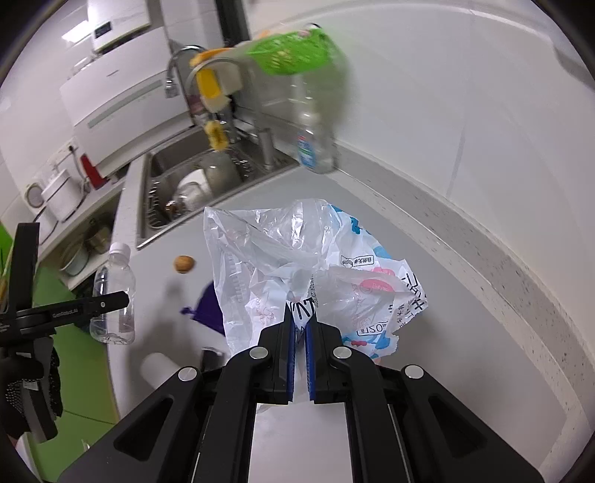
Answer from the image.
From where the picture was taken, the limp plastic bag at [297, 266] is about twelve centimetres away.
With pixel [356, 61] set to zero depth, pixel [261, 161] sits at twenty-eight centimetres.
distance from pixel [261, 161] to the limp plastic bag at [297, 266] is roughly forty-eight centimetres
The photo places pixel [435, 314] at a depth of twenty-three centimetres.
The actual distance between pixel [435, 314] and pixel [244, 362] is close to twenty-five centimetres.
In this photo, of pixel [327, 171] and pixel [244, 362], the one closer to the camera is pixel [244, 362].
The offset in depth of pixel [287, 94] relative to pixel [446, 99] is twenty-nine centimetres.
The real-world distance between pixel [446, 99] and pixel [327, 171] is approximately twenty-nine centimetres.
